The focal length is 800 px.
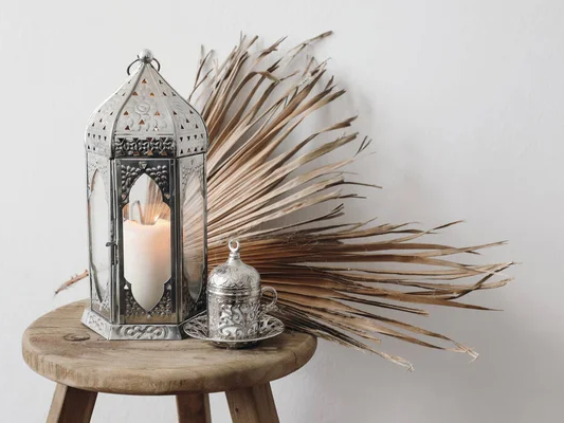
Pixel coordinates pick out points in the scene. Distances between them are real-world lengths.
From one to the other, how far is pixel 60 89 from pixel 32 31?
0.11 m

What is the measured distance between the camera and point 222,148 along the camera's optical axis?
1.35m

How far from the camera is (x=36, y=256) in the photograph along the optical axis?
4.91 ft

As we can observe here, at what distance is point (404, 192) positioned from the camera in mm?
1363

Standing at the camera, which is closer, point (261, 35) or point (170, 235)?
point (170, 235)

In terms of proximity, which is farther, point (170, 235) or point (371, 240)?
point (371, 240)

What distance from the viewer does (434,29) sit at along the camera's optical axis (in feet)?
4.32

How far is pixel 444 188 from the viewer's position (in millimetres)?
1353

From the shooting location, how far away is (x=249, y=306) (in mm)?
1072

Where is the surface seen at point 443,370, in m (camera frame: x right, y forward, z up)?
(0.28, 1.41, -0.28)

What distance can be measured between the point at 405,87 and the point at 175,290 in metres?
0.52

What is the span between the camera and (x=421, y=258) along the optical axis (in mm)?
1172

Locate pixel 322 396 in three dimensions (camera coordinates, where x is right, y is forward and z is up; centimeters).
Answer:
(7, 146, -34)

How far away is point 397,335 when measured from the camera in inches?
43.5

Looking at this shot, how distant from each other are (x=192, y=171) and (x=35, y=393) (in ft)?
2.23

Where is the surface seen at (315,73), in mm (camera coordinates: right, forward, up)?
(56, 1335, 230)

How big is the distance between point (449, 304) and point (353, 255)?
170 mm

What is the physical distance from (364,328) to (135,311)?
12.6 inches

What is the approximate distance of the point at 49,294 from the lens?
1.51 m

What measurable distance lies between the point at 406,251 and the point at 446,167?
0.16 meters
